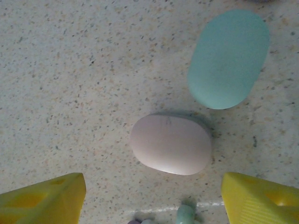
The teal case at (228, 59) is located 8.1cm from the end effector's fingertips.
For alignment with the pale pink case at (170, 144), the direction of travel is right.
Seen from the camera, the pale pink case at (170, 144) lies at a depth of 12.9cm.
